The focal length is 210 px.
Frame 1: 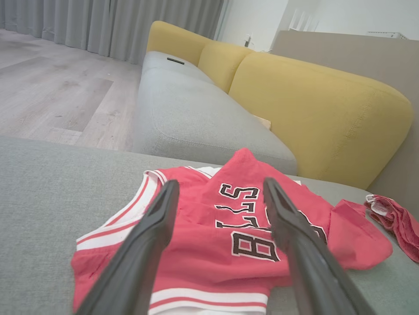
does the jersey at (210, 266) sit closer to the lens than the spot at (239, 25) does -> yes
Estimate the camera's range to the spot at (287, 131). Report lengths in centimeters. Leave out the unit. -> 93.9
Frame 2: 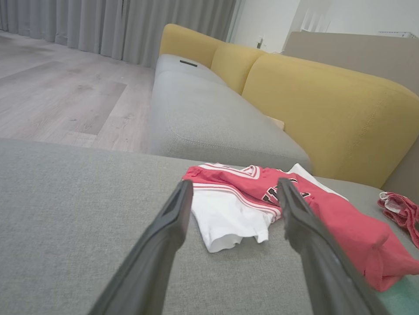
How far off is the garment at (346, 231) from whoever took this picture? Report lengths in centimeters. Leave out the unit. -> 24.5
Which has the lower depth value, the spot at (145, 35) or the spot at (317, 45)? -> spot at (317, 45)
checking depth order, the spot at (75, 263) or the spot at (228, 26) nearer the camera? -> spot at (75, 263)
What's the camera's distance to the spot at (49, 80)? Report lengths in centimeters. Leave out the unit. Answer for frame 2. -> 172.4
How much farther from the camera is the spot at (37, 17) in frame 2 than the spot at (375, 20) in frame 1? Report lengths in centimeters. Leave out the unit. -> 172.1
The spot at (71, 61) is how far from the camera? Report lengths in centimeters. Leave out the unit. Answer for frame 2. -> 247.1
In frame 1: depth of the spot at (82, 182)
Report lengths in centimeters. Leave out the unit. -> 28.0
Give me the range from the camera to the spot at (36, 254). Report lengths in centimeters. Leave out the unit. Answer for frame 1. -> 18.3
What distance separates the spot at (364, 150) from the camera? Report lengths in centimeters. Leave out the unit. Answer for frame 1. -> 72.0
